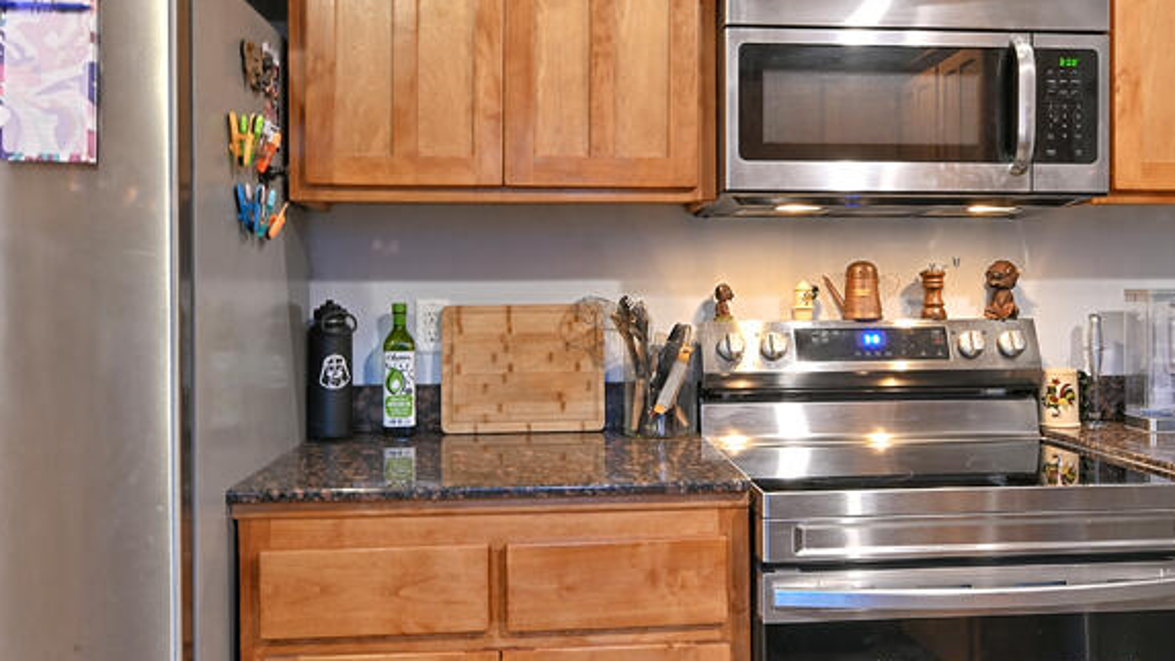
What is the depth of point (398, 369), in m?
2.09
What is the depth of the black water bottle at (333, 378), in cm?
206.2
